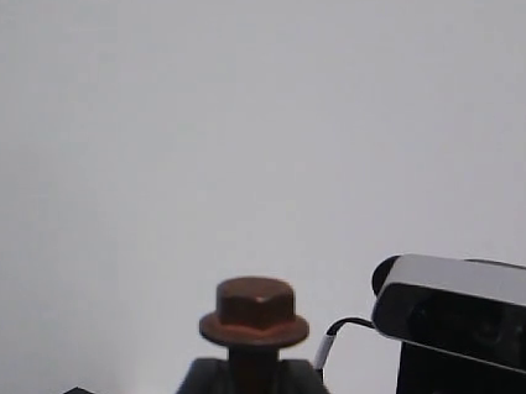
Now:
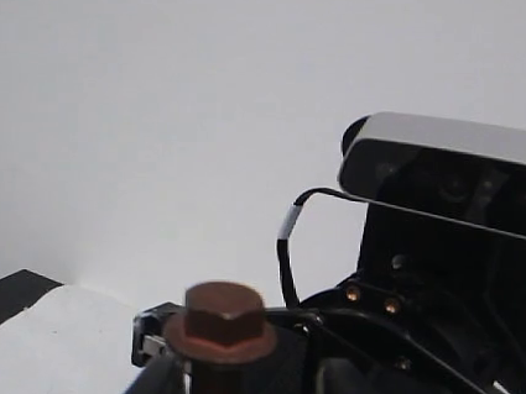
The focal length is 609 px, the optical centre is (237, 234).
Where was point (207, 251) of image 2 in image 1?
hidden
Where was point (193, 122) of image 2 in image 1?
[237, 240]
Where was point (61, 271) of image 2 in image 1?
[112, 388]
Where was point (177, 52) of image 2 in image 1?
[220, 177]
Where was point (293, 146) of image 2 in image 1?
[334, 260]
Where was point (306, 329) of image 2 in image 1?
moved
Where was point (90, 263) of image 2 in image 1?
[141, 380]
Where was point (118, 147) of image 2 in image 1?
[166, 266]
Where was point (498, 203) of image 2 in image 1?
moved
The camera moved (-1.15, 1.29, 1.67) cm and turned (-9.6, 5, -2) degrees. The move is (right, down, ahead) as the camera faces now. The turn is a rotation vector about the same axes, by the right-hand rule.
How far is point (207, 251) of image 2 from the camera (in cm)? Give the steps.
Match in image 1: hidden, so can't triangulate
Depth by eye ≈ 69.8 cm
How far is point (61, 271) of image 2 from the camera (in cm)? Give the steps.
Match in image 1: (112, 388)
Lens distortion: small
Corrected for the turn = (112, 388) rotated by (9.6, -5, 2) degrees = (56, 280)
Shift in y = 280 - 271 = 9 px, too small to triangulate
Depth by eye ≈ 77.4 cm
